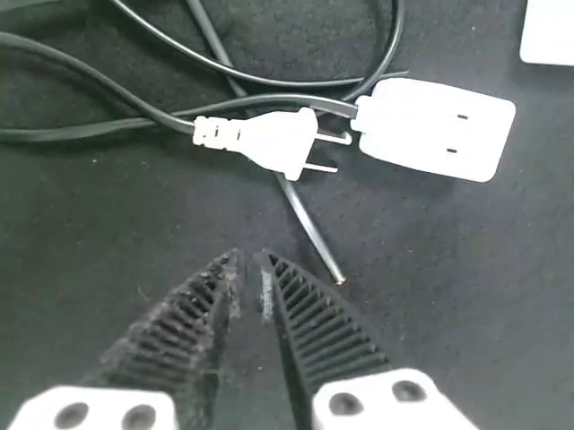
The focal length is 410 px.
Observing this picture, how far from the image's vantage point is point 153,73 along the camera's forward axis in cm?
14.0

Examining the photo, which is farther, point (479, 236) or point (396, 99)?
point (479, 236)

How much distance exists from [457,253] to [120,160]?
0.145 metres

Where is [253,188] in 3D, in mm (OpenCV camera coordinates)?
(-11, -8, 157)

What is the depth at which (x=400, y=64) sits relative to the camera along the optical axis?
0.511ft

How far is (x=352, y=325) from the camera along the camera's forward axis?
0.096m

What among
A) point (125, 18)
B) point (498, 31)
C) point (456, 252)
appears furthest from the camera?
point (456, 252)

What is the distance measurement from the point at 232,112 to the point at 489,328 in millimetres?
156

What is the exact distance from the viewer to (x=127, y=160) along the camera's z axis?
0.146 metres

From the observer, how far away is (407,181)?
0.553 feet

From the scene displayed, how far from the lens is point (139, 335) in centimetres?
9.0

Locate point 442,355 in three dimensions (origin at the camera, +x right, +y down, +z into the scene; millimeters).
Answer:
(76, 70, 194)

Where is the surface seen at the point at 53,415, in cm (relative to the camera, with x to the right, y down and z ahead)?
(-3.9, 3.5, 6.9)

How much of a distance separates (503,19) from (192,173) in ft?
0.442

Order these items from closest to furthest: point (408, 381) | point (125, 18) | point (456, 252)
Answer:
point (408, 381)
point (125, 18)
point (456, 252)

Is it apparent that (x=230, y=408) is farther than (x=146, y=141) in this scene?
Yes

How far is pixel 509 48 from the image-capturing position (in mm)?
163

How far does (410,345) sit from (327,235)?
70 mm

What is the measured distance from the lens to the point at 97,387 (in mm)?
79

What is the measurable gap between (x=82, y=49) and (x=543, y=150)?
0.609 feet

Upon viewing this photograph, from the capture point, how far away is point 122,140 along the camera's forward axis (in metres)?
0.144

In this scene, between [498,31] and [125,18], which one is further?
[498,31]

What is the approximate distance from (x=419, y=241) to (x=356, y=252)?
29 mm
